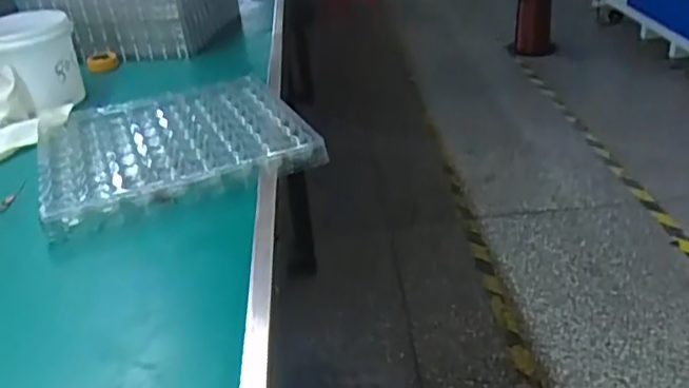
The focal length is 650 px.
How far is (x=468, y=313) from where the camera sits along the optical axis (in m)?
1.552

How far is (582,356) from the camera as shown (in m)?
1.407

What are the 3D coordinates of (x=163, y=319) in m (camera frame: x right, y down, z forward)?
(-0.139, 0.097, 0.502)

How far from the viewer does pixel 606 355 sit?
140.7 centimetres

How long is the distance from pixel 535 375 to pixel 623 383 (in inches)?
6.76

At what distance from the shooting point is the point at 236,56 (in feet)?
3.615

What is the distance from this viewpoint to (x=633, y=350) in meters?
1.407

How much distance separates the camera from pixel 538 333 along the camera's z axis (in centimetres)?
148.7

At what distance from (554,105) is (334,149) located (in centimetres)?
92.6

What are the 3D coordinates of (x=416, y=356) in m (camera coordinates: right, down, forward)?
(0.161, 0.363, 1.459)

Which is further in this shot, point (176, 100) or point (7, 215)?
point (176, 100)

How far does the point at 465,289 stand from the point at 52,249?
1.175 meters

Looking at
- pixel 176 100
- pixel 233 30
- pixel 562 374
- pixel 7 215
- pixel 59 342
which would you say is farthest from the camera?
pixel 562 374

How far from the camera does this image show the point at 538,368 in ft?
4.613

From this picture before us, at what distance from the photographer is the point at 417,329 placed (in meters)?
1.526

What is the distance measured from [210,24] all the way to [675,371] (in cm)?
114.1

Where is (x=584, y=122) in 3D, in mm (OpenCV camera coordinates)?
(873, -259, 2379)

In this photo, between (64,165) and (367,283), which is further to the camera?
(367,283)

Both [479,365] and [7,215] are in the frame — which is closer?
[7,215]

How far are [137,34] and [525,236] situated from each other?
117.0cm

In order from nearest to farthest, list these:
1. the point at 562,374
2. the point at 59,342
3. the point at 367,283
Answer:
the point at 59,342
the point at 562,374
the point at 367,283

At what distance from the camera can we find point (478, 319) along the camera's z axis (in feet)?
5.044

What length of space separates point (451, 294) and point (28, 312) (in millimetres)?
1192
